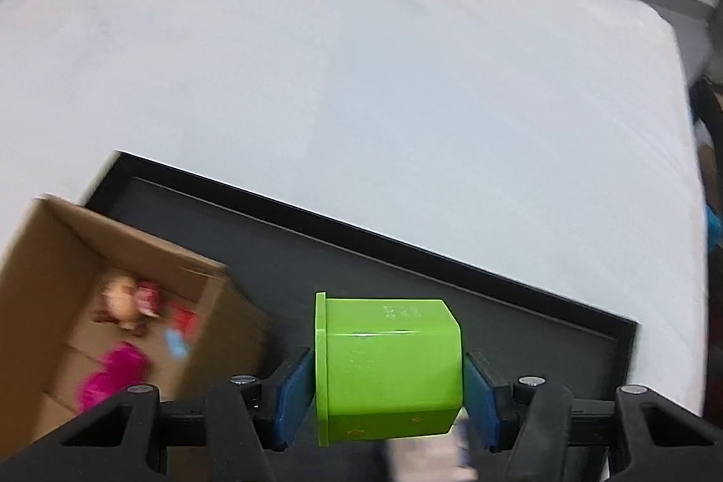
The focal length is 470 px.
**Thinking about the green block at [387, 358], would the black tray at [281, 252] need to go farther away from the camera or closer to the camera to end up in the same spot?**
closer

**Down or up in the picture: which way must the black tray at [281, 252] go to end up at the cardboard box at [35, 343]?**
down

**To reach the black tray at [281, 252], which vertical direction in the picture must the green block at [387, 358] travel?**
up

